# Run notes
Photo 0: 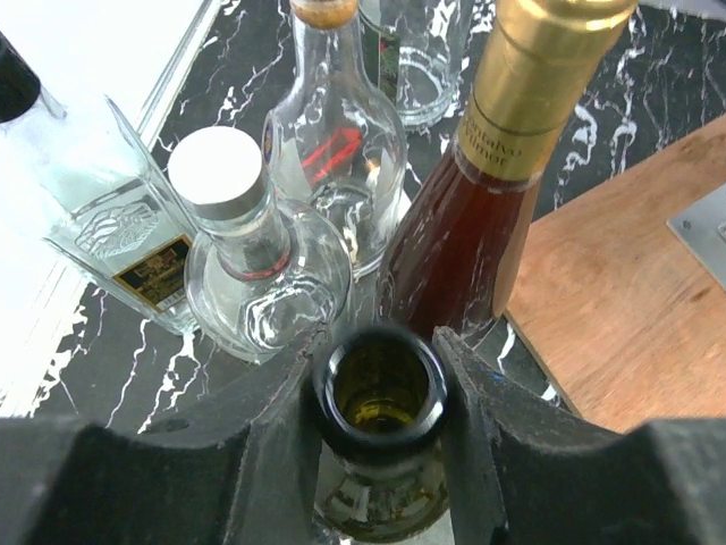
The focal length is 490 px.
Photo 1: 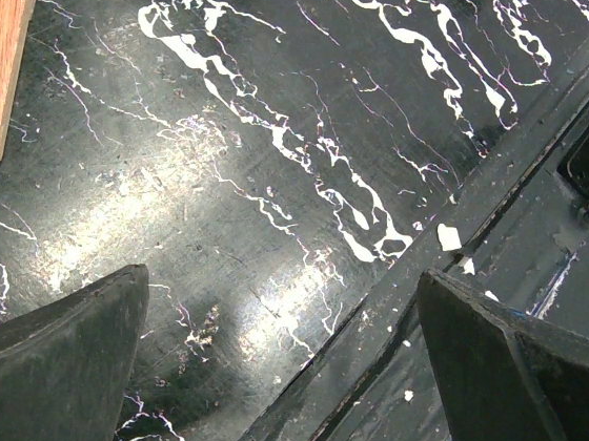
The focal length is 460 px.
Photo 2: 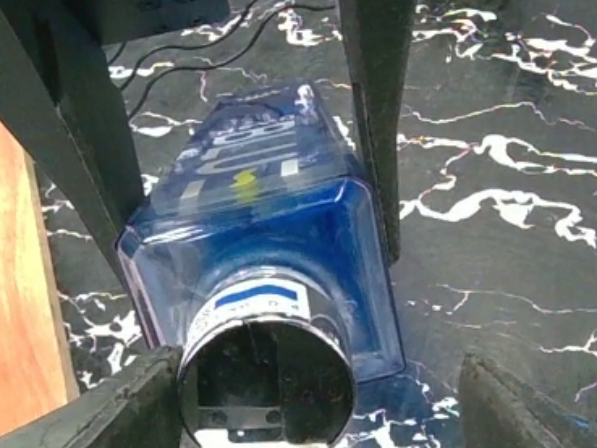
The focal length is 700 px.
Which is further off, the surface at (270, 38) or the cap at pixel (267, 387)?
The surface at (270, 38)
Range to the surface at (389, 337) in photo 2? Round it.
0.16 metres
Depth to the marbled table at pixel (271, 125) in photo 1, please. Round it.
0.28 metres
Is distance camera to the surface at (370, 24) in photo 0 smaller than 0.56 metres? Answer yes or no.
Yes
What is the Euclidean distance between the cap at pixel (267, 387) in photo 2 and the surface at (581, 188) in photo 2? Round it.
0.29 metres
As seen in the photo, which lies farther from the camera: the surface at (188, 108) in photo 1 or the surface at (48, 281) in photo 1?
The surface at (188, 108) in photo 1
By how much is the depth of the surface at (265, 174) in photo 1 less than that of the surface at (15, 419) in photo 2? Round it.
0.11 metres
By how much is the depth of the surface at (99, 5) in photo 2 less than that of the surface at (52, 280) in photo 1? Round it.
0.03 metres
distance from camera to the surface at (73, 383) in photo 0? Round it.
0.38 metres
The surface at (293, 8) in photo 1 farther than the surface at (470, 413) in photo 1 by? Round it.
0.20 metres
